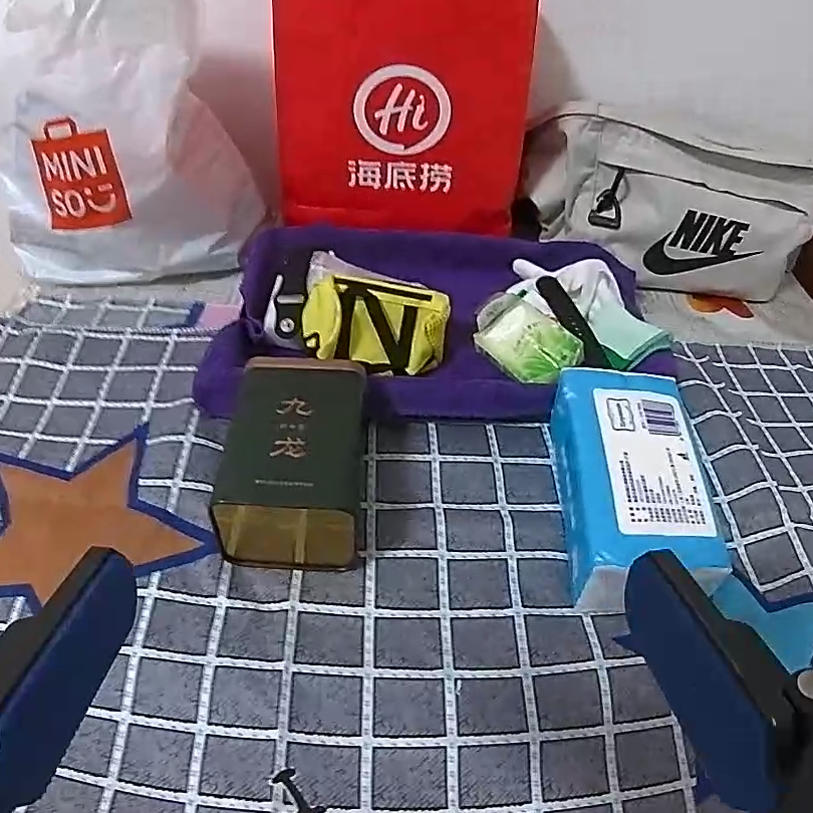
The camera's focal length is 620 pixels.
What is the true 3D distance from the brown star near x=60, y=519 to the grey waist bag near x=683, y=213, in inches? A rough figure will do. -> Around 24 inches
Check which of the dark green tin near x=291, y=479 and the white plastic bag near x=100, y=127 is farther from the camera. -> The white plastic bag
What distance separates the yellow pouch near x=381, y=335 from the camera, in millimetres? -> Around 465 millimetres
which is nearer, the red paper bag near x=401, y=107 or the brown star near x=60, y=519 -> The brown star
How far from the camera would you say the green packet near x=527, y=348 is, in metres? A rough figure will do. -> Around 0.46 metres
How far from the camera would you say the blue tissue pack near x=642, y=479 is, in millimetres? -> Around 339 millimetres
